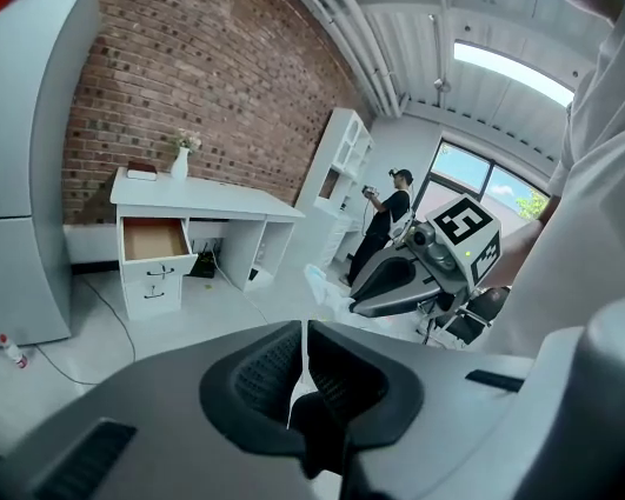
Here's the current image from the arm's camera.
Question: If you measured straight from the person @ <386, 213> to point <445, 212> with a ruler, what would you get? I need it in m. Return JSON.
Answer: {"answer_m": 1.87}

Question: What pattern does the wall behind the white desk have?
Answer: It has a reddish-brown brick pattern.

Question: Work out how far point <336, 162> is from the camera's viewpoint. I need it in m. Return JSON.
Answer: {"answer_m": 1.89}

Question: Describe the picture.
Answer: A wide-angle view from a gripper shows a bright room with a white desk, a vase of flowers, shelves, a second gripper and people.

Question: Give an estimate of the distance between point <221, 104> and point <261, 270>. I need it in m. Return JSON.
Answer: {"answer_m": 1.45}

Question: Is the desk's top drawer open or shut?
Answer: The top drawer is pulled open.

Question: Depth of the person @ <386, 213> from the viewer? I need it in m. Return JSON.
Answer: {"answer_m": 1.90}

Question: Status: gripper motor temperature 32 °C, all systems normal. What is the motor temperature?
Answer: The gripper motor temperature is 32 °C.

